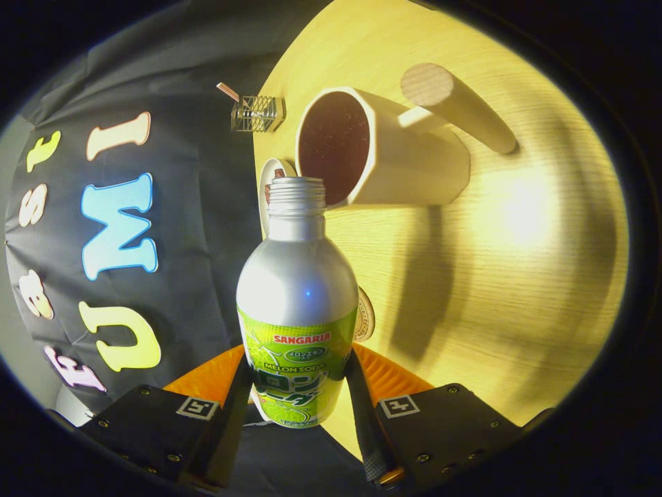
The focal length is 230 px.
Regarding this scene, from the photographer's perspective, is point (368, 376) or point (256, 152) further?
point (256, 152)

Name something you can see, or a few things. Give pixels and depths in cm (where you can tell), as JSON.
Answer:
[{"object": "pale wooden table", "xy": [507, 290]}, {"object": "small round plate", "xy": [268, 173], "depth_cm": 48.4}, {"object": "cream cup", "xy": [404, 166], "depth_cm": 11.4}, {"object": "round wooden handle", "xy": [456, 103]}, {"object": "round coaster", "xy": [363, 314], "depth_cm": 28.8}, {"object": "silver bottle", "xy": [297, 290], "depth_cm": 8.9}]

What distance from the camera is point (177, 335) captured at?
22.06 inches

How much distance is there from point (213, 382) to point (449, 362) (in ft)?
0.679

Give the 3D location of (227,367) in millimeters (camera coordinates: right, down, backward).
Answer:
(-55, 75, -98)

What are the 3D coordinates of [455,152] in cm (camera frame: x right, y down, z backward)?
(9.3, -7.9, -13.3)

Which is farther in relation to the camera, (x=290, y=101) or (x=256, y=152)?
(x=256, y=152)

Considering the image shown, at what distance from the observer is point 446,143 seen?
0.409 feet

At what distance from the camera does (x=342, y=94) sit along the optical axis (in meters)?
0.106

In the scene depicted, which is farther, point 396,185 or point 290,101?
point 290,101

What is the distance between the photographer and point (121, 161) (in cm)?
47.7

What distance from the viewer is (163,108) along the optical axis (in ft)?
1.736

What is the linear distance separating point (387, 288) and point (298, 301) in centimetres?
18.3

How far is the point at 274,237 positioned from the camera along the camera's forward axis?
9.9 cm

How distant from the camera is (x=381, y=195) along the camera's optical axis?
127mm

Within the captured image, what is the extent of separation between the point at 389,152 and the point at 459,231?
4.35 inches

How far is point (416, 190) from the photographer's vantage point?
0.446ft

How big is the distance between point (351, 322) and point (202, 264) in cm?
65.6
